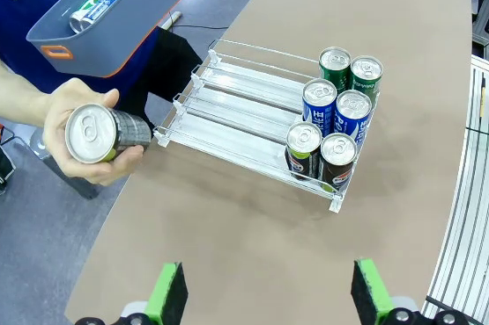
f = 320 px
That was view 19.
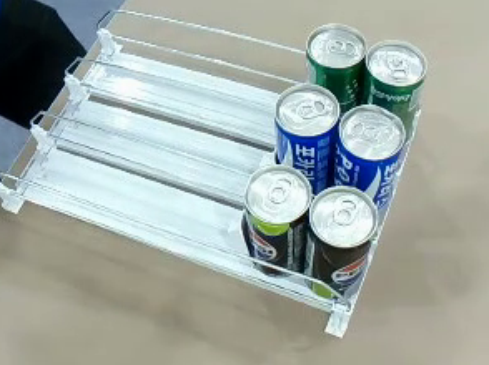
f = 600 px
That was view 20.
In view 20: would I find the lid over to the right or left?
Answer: right
